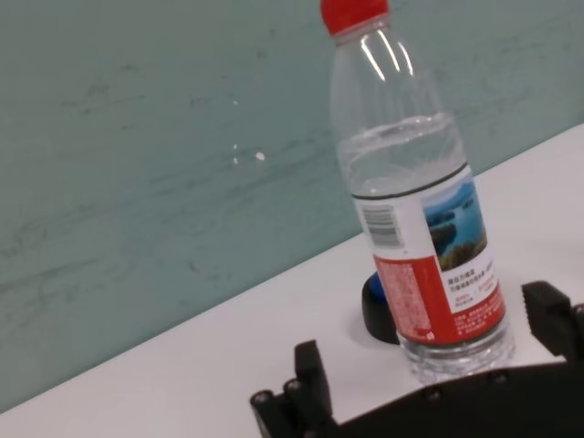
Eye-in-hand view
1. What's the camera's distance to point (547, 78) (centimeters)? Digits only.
70.2
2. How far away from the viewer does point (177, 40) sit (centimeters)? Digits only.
50.5
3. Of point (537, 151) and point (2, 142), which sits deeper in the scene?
point (537, 151)
